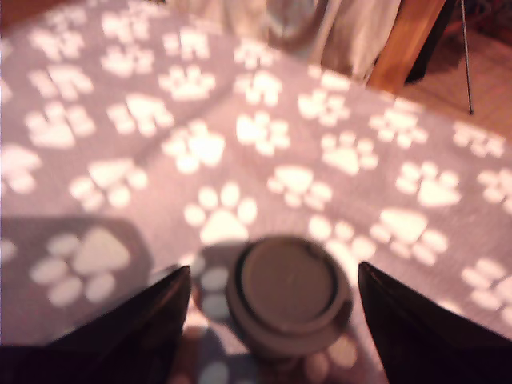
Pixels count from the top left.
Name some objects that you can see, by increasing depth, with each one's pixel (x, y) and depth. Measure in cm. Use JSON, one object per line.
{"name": "wooden post", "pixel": [415, 19], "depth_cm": 32.9}
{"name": "beige curtain", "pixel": [346, 37], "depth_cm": 35.1}

